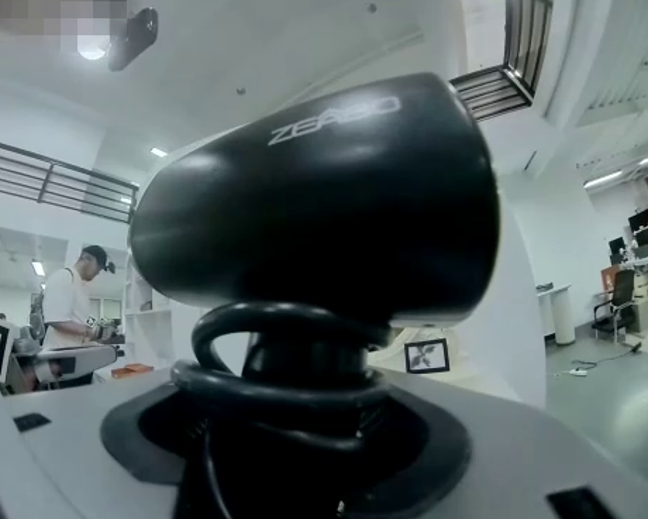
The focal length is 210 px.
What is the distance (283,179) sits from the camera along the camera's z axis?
2.61 inches

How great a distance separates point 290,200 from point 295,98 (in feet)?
18.439

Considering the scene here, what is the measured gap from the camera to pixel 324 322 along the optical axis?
0.228 ft

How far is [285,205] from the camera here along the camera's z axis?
6.6cm

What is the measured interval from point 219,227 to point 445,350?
2.909ft

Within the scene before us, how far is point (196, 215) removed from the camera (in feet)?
0.248

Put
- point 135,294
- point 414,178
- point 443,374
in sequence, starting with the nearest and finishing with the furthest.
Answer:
point 414,178, point 443,374, point 135,294

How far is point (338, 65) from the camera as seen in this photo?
367.9cm

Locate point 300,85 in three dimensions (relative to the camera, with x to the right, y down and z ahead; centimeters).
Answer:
(-38.0, -391.7, 397.6)

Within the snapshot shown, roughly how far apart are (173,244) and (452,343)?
36.23 inches

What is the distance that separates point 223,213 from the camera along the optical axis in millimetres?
72

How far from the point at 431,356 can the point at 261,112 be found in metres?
5.582

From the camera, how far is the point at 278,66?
3.528 metres

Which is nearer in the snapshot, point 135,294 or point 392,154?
point 392,154

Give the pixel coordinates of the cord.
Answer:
(275,387)

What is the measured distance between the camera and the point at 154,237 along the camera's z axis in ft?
0.270

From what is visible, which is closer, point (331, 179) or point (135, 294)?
point (331, 179)

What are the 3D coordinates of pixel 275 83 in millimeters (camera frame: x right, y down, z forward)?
(-936, -3931, 3847)
